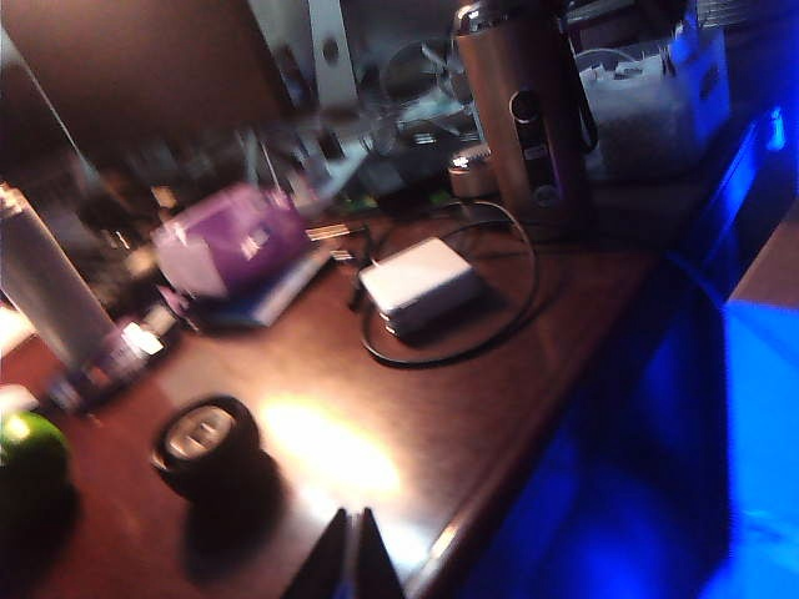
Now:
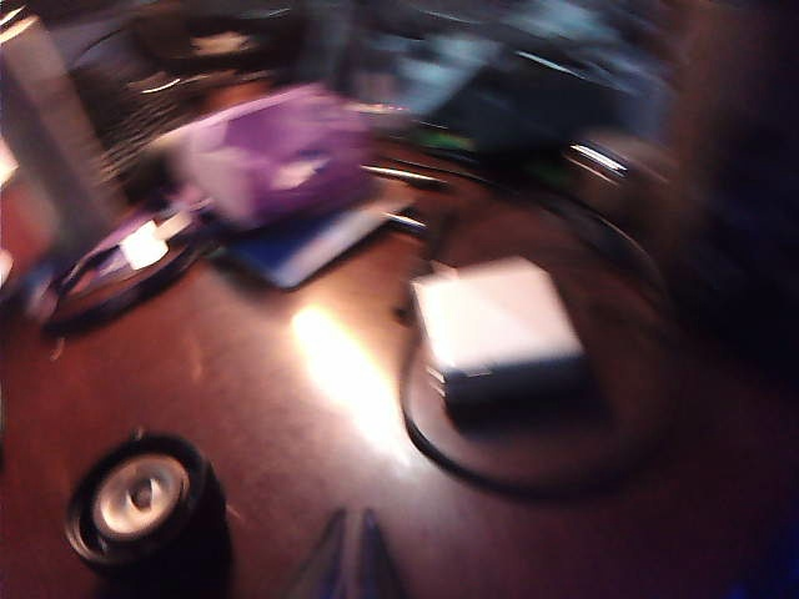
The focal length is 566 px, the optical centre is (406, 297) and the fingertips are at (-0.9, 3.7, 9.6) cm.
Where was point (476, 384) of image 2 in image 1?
[411, 314]
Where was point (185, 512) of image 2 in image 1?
[234, 429]
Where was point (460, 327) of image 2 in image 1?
[392, 285]
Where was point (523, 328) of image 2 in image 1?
[433, 270]
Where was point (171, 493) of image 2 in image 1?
[222, 429]
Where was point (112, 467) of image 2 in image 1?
[173, 423]
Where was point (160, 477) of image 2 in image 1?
[210, 421]
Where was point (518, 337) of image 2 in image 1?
[431, 276]
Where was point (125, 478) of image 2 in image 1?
[184, 427]
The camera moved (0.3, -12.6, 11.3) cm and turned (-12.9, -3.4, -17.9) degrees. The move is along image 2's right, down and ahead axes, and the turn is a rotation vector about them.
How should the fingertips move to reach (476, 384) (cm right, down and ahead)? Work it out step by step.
Same point in image 1: (411, 314)
Lens distortion: small
With the camera's turn undone = (411, 314) rotated by (12.9, 3.4, 17.9) degrees = (459, 193)
Disparity in y = 193 - 384 = -191 px
Pixels from centre = 193 - 297 = -104 px
Depth = (focal length * move down - pixels from centre * move ahead) / disparity = (566 * (-12.6) - (-104) * 11.3) / (-191) = (-7131.6 - (-1175.2)) / (-191) = -5956.4 / (-191) = 31.2 cm
Right of the camera = (x - centre x) * depth / focal length = (476 - 406) * 31.2 / 566 = 3.9 cm
Down from the camera = (y - centre y) * depth / focal length = (384 - 297) * 31.2 / 566 = 4.8 cm
Offset = (right, down, depth) - fingertips = (3.9, 4.8, 31.2) - (-0.9, 3.7, 9.6) = (4.8, 1.1, 21.6) cm
Would closing now pinch that exact spot? no
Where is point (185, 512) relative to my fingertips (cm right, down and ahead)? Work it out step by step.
Same point in image 1: (234, 429)
Lens distortion: small
With the camera's turn undone = (234, 429) rotated by (12.9, 3.4, 17.9) degrees = (261, 248)
Disparity in y = 248 - 512 = -264 px
Pixels from centre = 248 - 297 = -49 px
Depth = (focal length * move down - pixels from centre * move ahead) / disparity = (566 * (-12.6) - (-49) * 11.3) / (-264) = (-7131.6 - (-553.7)) / (-264) = -6577.9 / (-264) = 24.9 cm
Right of the camera = (x - centre x) * depth / focal length = (185 - 406) * 24.9 / 566 = -9.7 cm
Down from the camera = (y - centre y) * depth / focal length = (512 - 297) * 24.9 / 566 = 9.5 cm
Offset = (right, down, depth) - fingertips = (-9.7, 9.5, 24.9) - (-0.9, 3.7, 9.6) = (-8.8, 5.8, 15.3) cm
Would closing now pinch that exact spot? no
